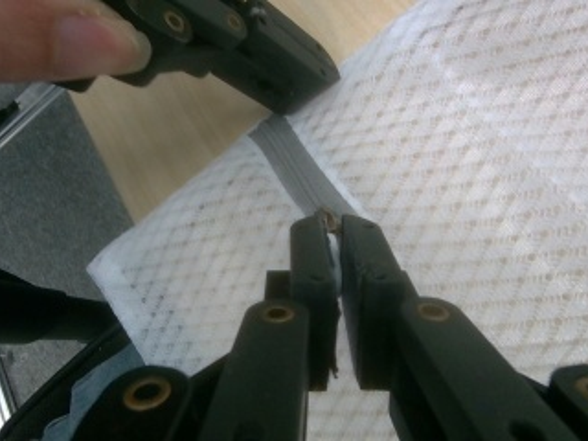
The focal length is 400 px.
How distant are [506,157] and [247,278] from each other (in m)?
0.10

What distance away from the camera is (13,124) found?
1028 mm

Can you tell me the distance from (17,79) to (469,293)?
0.13 meters

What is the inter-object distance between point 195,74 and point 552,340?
0.433ft

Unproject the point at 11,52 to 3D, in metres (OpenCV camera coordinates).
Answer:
(-0.051, -0.030, 0.071)

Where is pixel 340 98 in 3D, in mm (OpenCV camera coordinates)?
(18, -47, 153)

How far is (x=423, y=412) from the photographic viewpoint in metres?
0.06

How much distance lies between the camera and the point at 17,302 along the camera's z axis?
0.29m

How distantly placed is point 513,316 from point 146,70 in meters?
0.13

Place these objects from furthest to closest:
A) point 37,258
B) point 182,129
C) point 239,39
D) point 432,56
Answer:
point 37,258
point 182,129
point 432,56
point 239,39

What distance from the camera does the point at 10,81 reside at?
7.7 cm

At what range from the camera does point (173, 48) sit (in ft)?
0.30

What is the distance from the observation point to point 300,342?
0.06 metres

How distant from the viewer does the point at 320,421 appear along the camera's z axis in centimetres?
13.6

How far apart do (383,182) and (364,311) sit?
77mm

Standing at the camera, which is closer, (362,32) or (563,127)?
(563,127)

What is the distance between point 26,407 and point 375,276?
1.268 ft

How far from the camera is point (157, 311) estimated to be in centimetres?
15.8

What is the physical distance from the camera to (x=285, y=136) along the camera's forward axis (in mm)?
156

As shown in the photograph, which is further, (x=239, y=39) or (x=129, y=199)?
(x=129, y=199)

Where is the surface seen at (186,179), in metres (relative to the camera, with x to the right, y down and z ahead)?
(-0.045, -0.017, 0.168)

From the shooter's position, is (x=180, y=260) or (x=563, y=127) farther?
(x=180, y=260)

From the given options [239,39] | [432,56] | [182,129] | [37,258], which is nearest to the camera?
[239,39]
